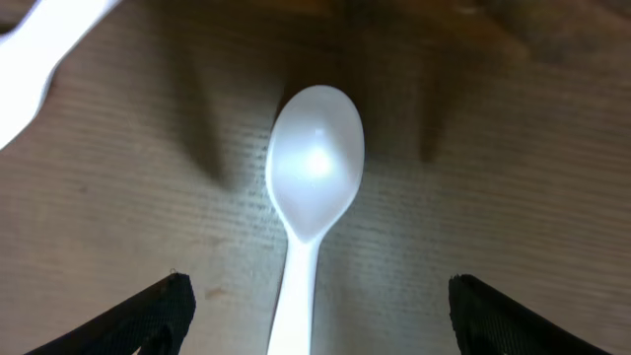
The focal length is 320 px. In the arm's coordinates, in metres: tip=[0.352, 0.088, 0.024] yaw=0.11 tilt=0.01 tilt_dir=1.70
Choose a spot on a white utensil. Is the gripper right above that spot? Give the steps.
White utensil: at (60, 20)
Spot straight below the gripper: (315, 230)
Offset right in the picture ≈ -0.078 m
Offset up in the picture ≈ 0.072 m
Picture right, in the arm's axes = (cos(yaw), sin(yaw)) = (cos(0.11), sin(0.11)) = (0.994, 0.110)
Picture up, in the arm's axes = (-sin(yaw), cos(yaw)) = (-0.110, 0.994)
Move = offset right × picture right + offset up × picture up = -0.078 × (0.994, 0.110) + 0.072 × (-0.110, 0.994) = (-0.085, 0.063) m
Target = tip + move = (0.352, 0.088) + (-0.085, 0.063) = (0.267, 0.151) m
Distance to move = √((-0.085)² + 0.063²) = 0.106 m
Lined up (within 0.02 m)? 0.106 ≥ 0.02, so no
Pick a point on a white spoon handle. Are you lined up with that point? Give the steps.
White spoon handle: at (290, 338)
Spot straight below the gripper: (315, 230)
Offset right in the picture ≈ -0.013 m
Offset up in the picture ≈ -0.070 m
Picture right, in the arm's axes = (cos(yaw), sin(yaw)) = (cos(0.11), sin(0.11)) = (0.994, 0.110)
Picture up, in the arm's axes = (-sin(yaw), cos(yaw)) = (-0.110, 0.994)
Move = offset right × picture right + offset up × picture up = -0.013 × (0.994, 0.110) + (-0.070) × (-0.110, 0.994) = (-0.005, -0.071) m
Target = tip + move = (0.352, 0.088) + (-0.005, -0.071) = (0.347, 0.017) m
Distance to move = √((-0.005)² + (-0.071)²) = 0.071 m
Lined up (within 0.02 m)? 0.071 ≥ 0.02, so no
